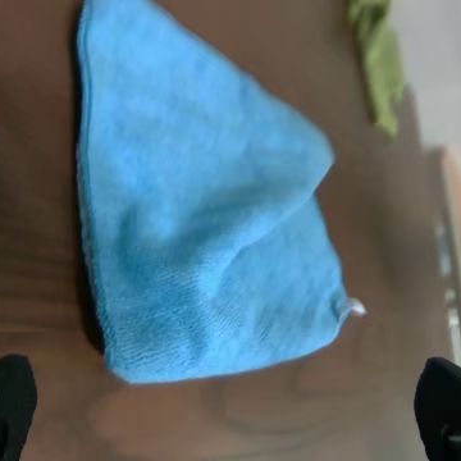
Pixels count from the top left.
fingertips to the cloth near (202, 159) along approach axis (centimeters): 20
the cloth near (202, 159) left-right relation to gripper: left
